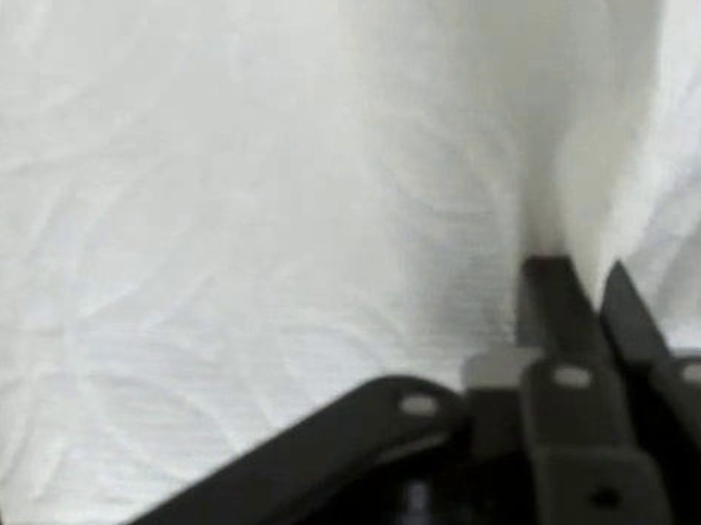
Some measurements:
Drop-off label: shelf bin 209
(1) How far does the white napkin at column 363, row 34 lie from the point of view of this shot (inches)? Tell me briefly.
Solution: 7.0in, roughly.
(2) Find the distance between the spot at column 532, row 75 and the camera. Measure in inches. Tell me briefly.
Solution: Maybe 6.7in.
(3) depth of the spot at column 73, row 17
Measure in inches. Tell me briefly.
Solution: Approximately 7.2in.
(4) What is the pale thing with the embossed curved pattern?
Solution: It looks like a sheet of paper towel or a similar soft, textured material.
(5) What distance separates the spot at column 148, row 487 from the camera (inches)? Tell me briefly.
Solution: The camera is 8.1in from the spot at column 148, row 487.
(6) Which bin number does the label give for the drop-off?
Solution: The label gives bin 209.
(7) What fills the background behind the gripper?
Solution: White, embossed, paper-like material
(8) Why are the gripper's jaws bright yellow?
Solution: They aren't yellow; the gripper's jaws are black.
